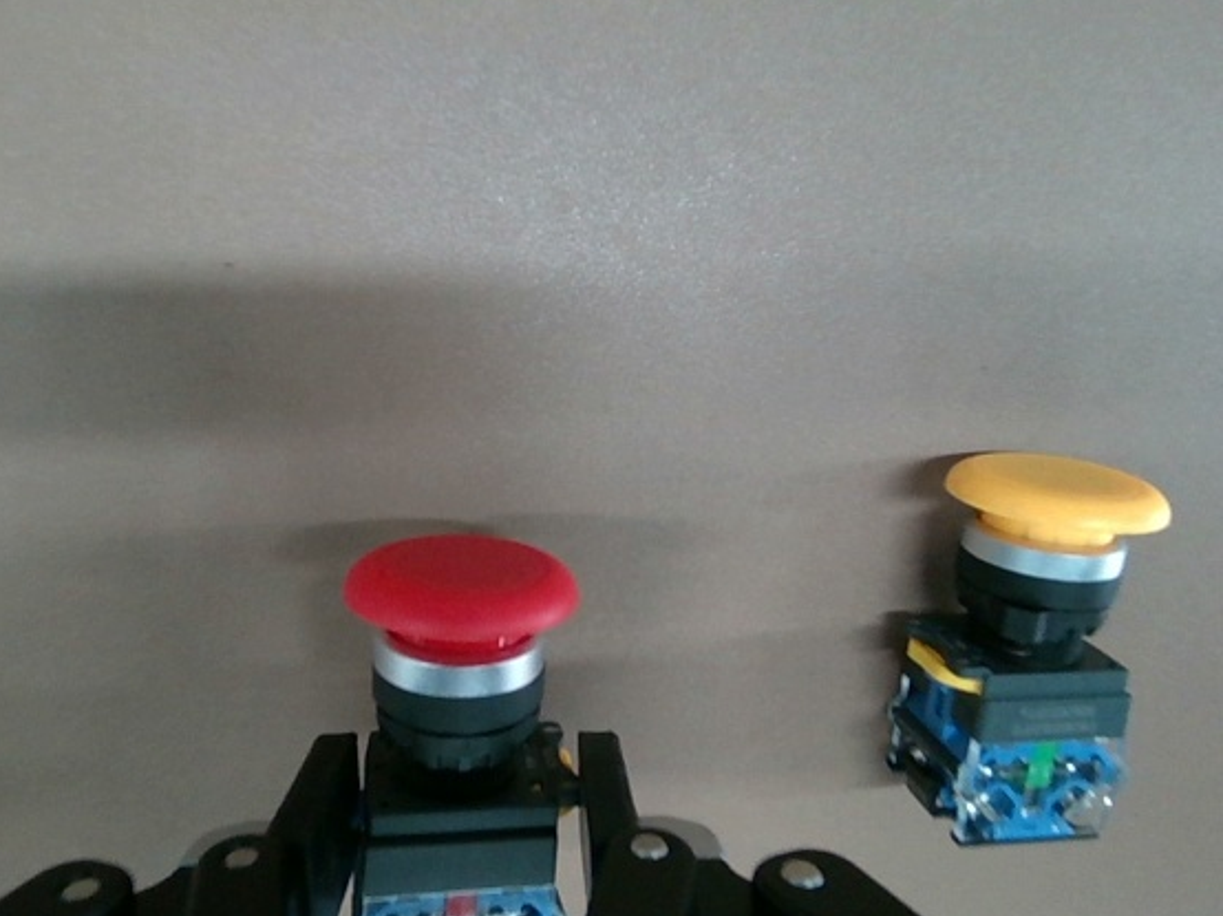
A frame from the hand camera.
I need the width of the red-capped button seen at column 455, row 597. Report lengths in centimeters. Answer in JSON.

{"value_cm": 3.8}

please estimate depth for the red-capped button seen at column 455, row 597
Report lengths in centimeters. Answer in JSON.

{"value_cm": 13.5}

What distance is the yellow button seen at column 1058, row 502 from the camera at? Report lengths in centimeters. Answer in JSON.

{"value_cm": 15.8}

